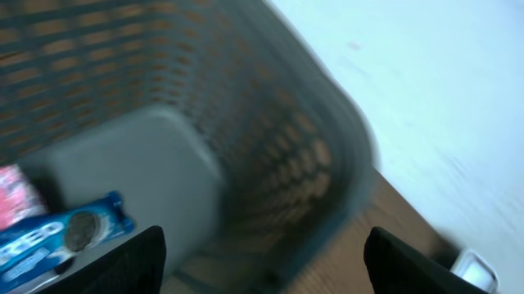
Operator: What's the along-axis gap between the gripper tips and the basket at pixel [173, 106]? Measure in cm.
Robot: 34.8 centimeters
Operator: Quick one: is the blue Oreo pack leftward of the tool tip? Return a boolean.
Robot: true
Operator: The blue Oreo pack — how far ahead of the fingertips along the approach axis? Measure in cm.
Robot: 12.8 centimeters
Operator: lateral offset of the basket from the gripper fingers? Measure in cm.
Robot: 14.7 centimeters left
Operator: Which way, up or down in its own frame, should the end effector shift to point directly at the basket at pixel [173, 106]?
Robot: down
